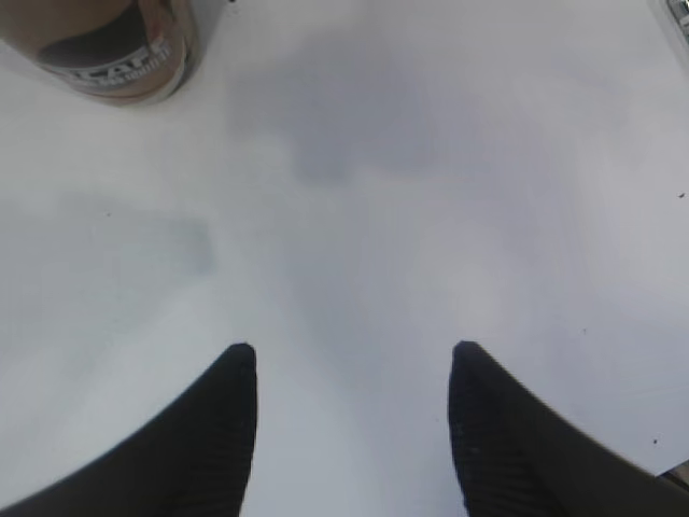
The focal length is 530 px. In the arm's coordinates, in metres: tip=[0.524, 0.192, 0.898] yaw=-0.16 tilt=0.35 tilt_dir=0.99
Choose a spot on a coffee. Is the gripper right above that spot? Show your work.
Coffee: at (109, 44)
Where the gripper would land: (310, 298)
Error right in the image ≈ -0.064 m
Error up in the image ≈ 0.084 m
Image right, in the arm's axes = (cos(yaw), sin(yaw)) = (cos(-0.16), sin(-0.16)) = (0.987, -0.159)
Image up, in the arm's axes = (-sin(yaw), cos(yaw)) = (0.159, 0.987)
Move = error right · image right + error up · image up = -0.064 · (0.987, -0.159) + 0.084 · (0.159, 0.987) = (-0.050, 0.093) m
Goal = tip + move = (0.524, 0.192) + (-0.050, 0.093) = (0.474, 0.285) m
Distance to move = √((-0.050)² + 0.093²) = 0.106 m
Lined up (within 0.02 m)? 0.106 ≥ 0.02, so no
